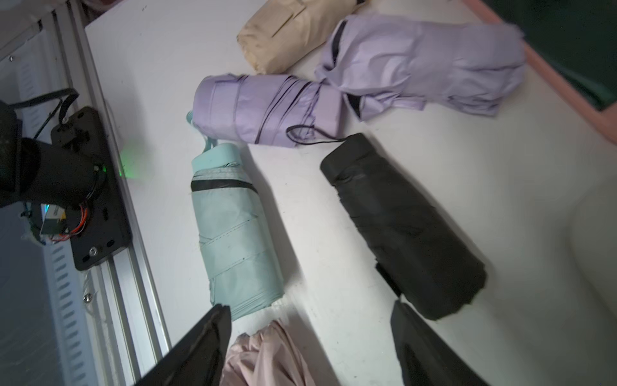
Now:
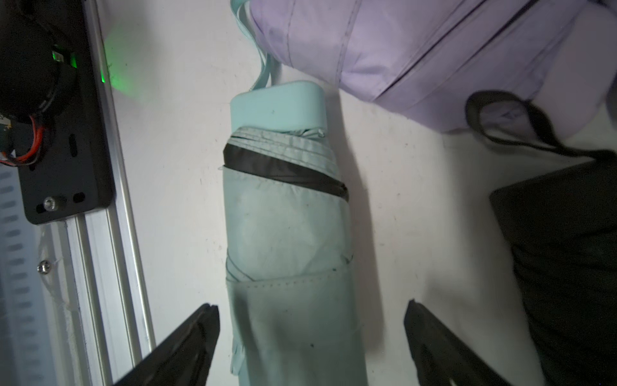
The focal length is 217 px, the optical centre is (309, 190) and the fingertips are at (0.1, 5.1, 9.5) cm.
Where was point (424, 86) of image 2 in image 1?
[271, 131]
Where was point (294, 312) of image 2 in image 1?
[233, 245]
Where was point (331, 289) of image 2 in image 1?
[248, 229]
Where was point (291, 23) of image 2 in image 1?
[211, 122]
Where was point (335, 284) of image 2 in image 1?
[250, 227]
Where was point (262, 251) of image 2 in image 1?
[214, 223]
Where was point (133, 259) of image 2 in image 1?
[147, 274]
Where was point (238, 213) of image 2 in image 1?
[201, 210]
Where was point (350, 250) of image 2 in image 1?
[257, 211]
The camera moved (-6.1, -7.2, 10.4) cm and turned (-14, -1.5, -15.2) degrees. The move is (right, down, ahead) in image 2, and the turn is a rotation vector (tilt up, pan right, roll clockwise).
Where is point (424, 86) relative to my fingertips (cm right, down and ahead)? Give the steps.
Same point in image 1: (271, 131)
Lens distortion: small
Corrected for the turn = (271, 131) rotated by (14, 1.5, 15.2) degrees = (299, 61)
Shift in x = 299 - 424 = -125 px
Pixels from centre = 299 - 309 = -10 px
Depth = (focal length * move right - pixels from centre * move ahead) / shift = (217 * (-6.1) - (-10) * 10.4) / (-125) = (-1323.7 - (-104)) / (-125) = -1219.7 / (-125) = 9.8 cm
Right of the camera ≈ 5.2 cm
Down from the camera ≈ -4.4 cm
Offset = (right, down, depth) - fingertips = (5.2, -4.4, 9.8) - (0.1, 5.1, 9.5) = (5.1, -9.5, 0.3) cm
Between the fingers? no
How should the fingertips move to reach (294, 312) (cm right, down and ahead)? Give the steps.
Same point in image 1: (233, 245)
Lens distortion: small
Corrected for the turn = (233, 245) rotated by (14, 1.5, 15.2) degrees = (236, 171)
Shift in y = 171 - 312 = -141 px
Pixels from centre = 171 - 190 = -19 px
Depth = (focal length * move down - pixels from centre * move ahead) / shift = (217 * (-7.2) - (-19) * 10.4) / (-141) = (-1562.4 - (-197.6)) / (-141) = -1364.8 / (-141) = 9.7 cm
Right of the camera ≈ -0.7 cm
Down from the camera ≈ 5.0 cm
Offset = (right, down, depth) - fingertips = (-0.7, 5.0, 9.7) - (0.1, 5.1, 9.5) = (-0.8, -0.1, 0.2) cm
Between the fingers? yes
